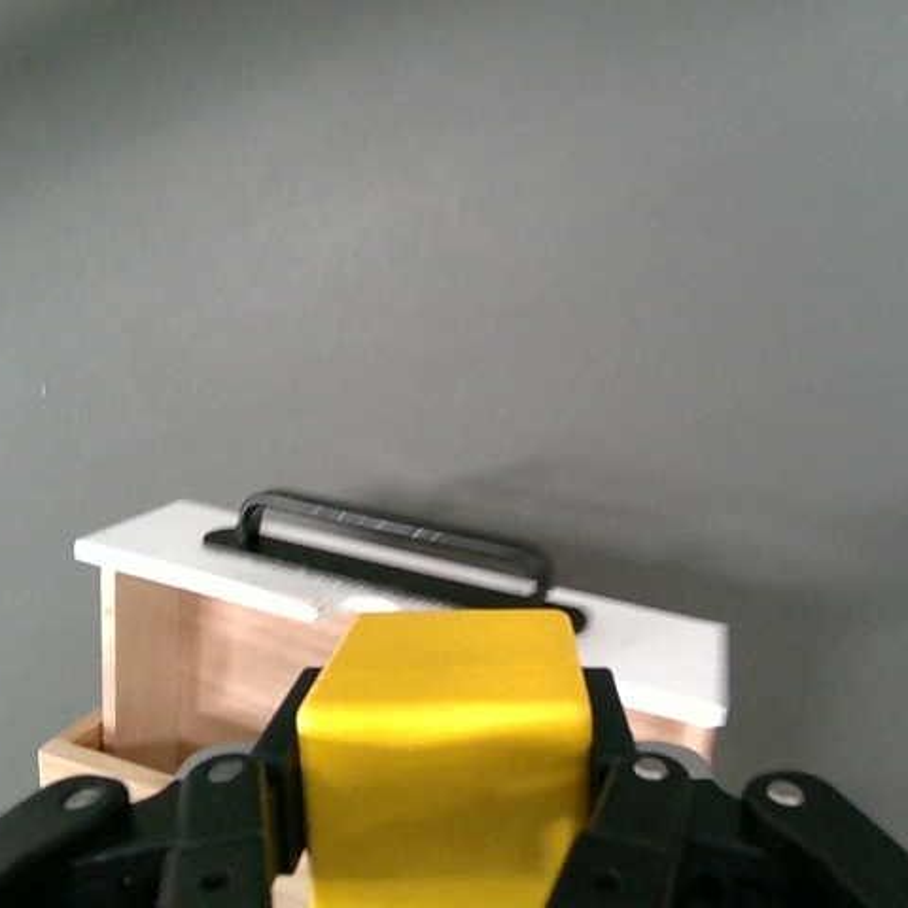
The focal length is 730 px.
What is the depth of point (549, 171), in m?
0.431
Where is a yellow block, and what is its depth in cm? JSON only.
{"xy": [443, 719], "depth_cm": 11.6}
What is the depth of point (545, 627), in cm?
15.0
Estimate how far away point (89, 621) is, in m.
0.607
